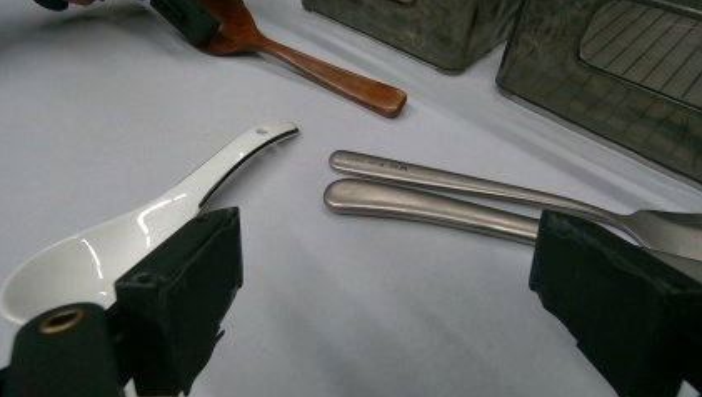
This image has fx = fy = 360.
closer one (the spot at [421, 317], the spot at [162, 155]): the spot at [421, 317]
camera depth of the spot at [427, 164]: 17.4 centimeters
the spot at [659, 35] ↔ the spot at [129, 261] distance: 33.0 centimeters
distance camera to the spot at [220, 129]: 19.7 centimeters
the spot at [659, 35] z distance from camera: 23.6 centimeters
